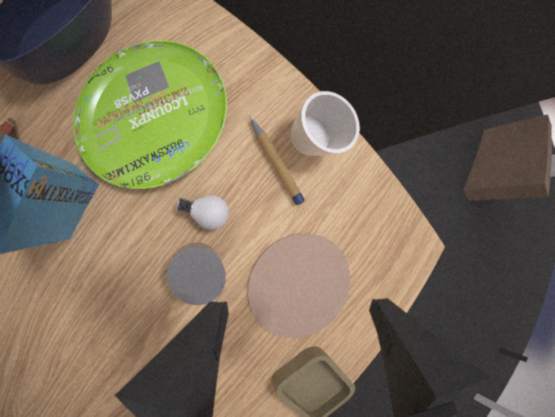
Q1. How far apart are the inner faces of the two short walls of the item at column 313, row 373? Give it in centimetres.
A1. 8

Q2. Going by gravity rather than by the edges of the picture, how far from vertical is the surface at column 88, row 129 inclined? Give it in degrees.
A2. 64

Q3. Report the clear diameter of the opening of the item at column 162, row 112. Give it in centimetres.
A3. 14

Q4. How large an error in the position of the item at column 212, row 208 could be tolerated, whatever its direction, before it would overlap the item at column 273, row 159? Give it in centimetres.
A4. 5

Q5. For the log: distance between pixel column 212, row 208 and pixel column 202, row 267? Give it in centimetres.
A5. 4

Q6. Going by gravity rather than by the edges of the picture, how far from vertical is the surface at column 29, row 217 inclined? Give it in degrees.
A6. 0

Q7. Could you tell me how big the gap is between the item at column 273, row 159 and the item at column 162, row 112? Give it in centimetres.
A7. 2

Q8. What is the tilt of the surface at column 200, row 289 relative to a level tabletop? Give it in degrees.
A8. 0

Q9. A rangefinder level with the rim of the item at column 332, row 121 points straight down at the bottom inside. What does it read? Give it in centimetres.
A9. 4

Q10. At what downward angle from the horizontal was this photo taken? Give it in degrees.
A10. 73

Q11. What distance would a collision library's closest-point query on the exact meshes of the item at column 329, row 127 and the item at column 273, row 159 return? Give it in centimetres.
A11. 2

